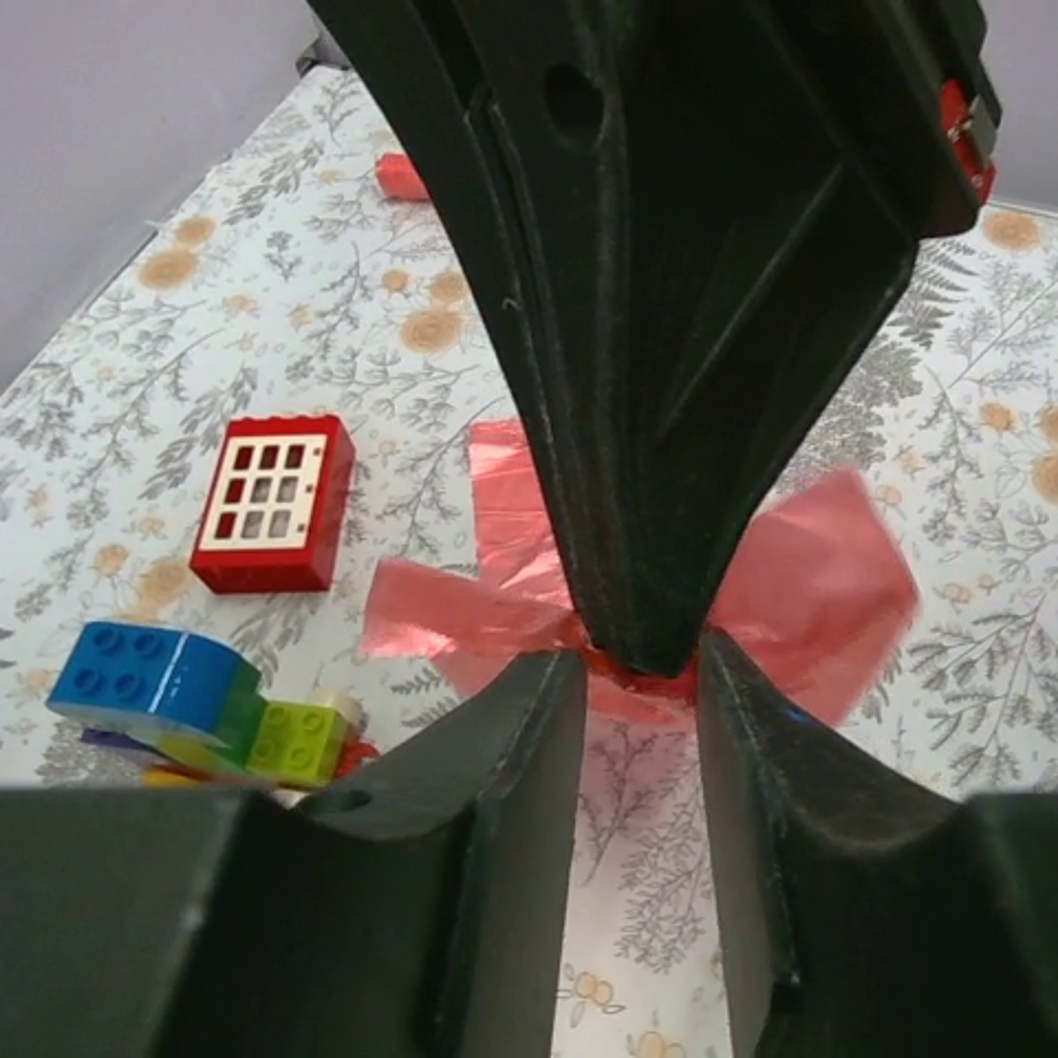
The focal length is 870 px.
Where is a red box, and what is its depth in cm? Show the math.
Location: (272, 523)
Opposite edges: (257, 590), (290, 417)
Size in the image = √((290 − 257)² + (590 − 417)²) = 176 px
Physical size ≈ 10.0 cm
Distance from the camera = focal length × physical size / size in the image = 870 × 10.0 / 176 = 49.4 cm
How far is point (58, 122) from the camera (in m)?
0.56
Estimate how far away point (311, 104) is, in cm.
69.8
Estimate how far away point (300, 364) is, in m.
0.55
